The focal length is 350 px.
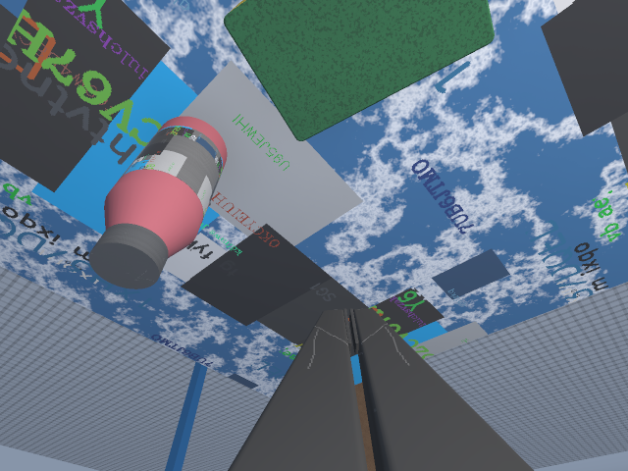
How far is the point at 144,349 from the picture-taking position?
2.14 metres

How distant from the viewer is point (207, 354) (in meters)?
0.42

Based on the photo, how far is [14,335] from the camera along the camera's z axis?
6.719 feet

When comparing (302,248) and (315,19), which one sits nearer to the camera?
(315,19)

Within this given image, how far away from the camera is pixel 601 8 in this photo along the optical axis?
187mm

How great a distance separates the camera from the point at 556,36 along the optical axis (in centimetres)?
19.6

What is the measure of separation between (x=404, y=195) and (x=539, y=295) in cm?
19.0

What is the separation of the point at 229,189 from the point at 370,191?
10.7 cm

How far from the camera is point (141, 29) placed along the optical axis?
0.643ft

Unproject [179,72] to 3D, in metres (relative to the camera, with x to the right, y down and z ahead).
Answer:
(-0.081, -0.098, 0.210)

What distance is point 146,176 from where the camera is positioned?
0.565 feet

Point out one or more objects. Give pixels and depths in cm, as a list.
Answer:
- sponge (350, 50): 16.6 cm
- bottle (159, 202): 16.7 cm

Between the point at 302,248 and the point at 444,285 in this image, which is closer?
the point at 302,248

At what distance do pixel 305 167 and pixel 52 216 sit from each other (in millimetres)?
210

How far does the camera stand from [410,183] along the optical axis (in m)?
0.26

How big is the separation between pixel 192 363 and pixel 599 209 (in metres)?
2.36

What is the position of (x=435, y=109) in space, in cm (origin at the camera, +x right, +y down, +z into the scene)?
(7.7, -8.0, 22.4)
